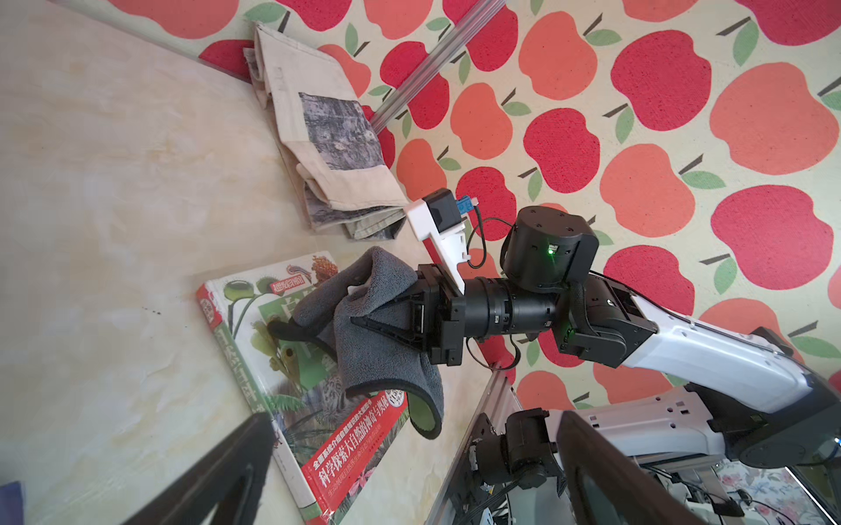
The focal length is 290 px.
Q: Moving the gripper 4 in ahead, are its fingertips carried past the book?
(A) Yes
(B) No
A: (B)
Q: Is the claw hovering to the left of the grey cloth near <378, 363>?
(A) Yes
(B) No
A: (B)
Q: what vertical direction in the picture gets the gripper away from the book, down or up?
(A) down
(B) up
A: (B)
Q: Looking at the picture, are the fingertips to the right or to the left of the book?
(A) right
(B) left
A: (A)
